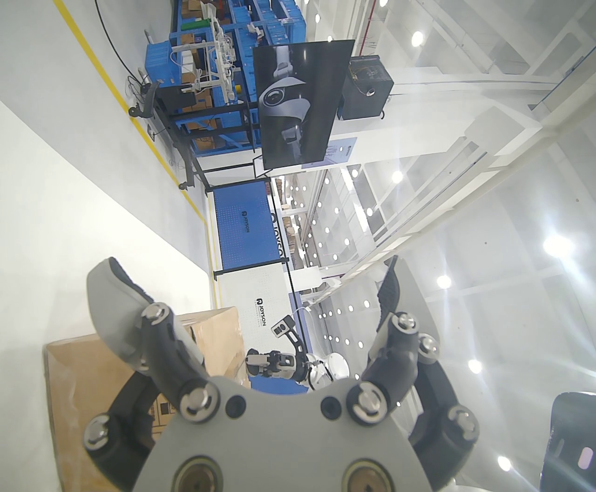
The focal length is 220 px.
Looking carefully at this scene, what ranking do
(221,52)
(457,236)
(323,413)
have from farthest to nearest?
1. (457,236)
2. (221,52)
3. (323,413)

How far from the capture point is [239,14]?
326.1 centimetres

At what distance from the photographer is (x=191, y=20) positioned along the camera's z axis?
3329 millimetres

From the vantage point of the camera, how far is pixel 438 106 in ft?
10.288

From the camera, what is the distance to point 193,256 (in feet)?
8.584

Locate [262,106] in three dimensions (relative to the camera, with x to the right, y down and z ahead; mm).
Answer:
(-212, -1340, 2056)

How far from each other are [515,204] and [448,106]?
211.5 centimetres

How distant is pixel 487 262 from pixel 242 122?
4.645m

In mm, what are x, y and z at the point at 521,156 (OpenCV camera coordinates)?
(4072, -1610, 3511)

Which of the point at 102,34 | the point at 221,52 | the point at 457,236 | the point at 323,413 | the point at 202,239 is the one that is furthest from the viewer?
the point at 457,236

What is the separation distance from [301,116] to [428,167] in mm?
3356

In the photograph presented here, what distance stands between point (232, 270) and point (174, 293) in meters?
2.745

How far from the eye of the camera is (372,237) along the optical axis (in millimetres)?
5562

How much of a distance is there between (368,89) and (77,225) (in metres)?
3.420

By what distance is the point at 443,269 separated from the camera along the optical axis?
4.485 metres

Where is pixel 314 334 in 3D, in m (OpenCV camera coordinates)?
(1.002, 2.827, 7.419)

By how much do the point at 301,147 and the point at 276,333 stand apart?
2.549 metres

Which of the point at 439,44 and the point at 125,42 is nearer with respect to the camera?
the point at 125,42

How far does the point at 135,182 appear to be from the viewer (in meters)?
1.615

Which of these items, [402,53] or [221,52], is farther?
[402,53]

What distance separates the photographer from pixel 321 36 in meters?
4.169

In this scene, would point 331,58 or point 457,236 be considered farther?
point 457,236

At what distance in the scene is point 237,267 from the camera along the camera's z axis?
327.2cm
